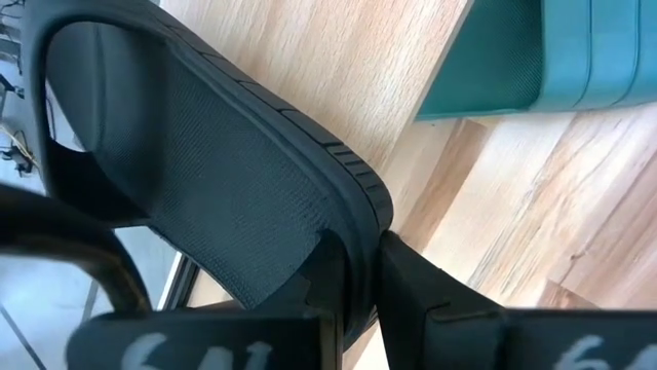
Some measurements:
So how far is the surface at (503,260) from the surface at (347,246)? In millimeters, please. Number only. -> 230
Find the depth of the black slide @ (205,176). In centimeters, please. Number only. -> 12.7
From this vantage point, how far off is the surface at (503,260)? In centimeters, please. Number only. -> 27.0
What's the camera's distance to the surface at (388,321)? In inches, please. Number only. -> 3.4
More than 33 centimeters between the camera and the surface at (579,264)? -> No.
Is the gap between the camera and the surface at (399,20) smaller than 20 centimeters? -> Yes.
